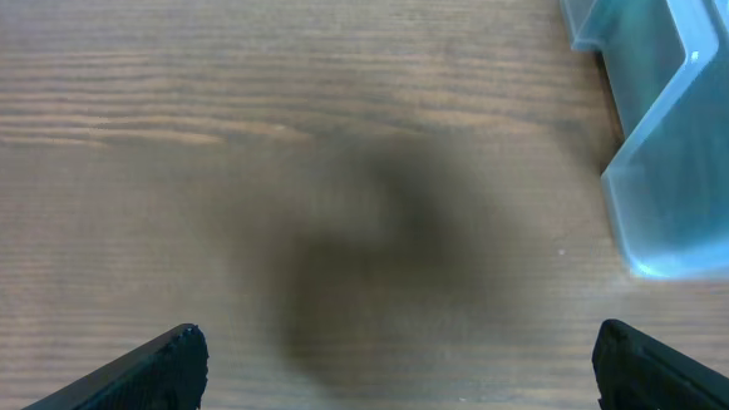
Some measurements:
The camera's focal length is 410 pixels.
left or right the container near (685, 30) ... Right.
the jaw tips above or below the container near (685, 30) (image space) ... Below.
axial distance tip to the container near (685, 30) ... 4.9 inches.
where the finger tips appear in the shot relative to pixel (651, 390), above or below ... Above.
